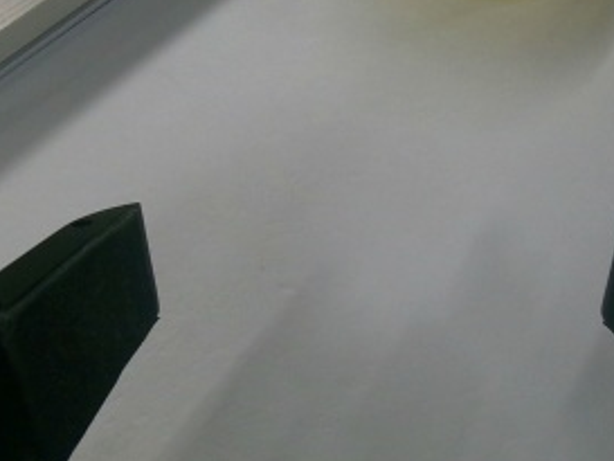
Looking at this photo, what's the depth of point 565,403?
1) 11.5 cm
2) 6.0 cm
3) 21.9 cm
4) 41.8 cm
1

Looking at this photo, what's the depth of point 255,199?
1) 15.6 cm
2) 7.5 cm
1

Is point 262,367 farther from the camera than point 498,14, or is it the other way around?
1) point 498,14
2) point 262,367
1

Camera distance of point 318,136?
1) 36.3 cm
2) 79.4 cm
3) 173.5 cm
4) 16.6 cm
4

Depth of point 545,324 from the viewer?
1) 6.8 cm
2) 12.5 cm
2

